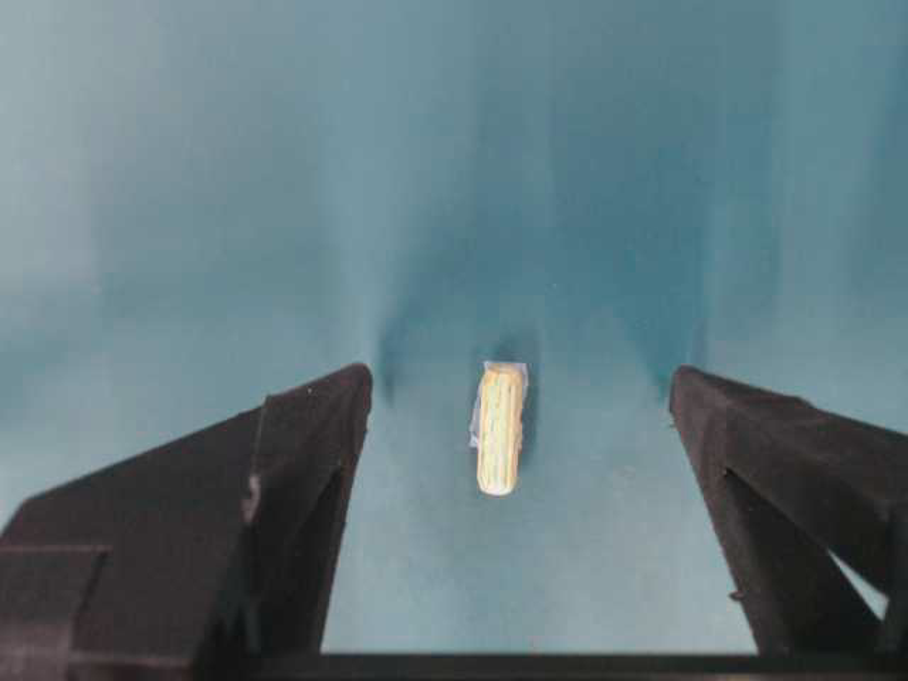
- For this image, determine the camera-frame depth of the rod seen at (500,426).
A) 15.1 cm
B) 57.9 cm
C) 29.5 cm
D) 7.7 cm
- A) 15.1 cm
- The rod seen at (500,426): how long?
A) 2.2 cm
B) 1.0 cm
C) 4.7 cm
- A) 2.2 cm
